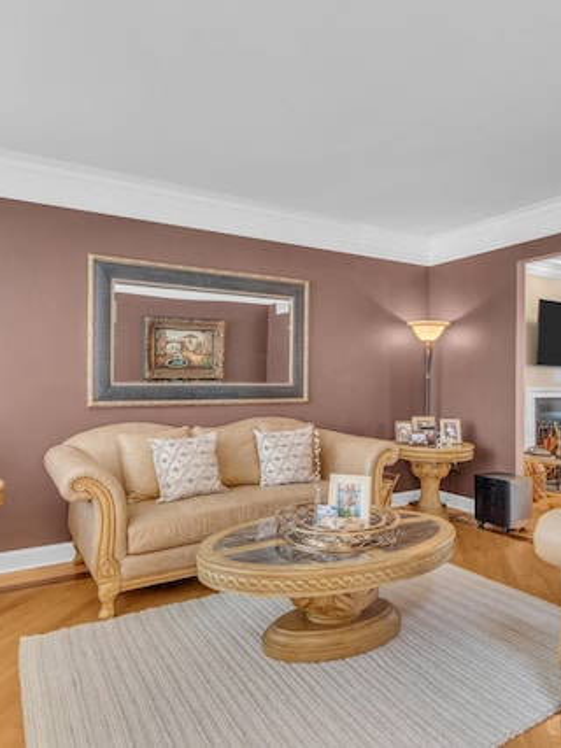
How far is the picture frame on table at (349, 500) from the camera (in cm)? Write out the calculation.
Endpoints: (352, 474), (352, 527)
True size ≈ 26.1 cm
Size in the image = 527 - 474 = 53 px
Focal length ≈ 540 px
Distance from the camera = focal length * true size / size in the image = 540 * 26.1 / 53 = 265.9 cm
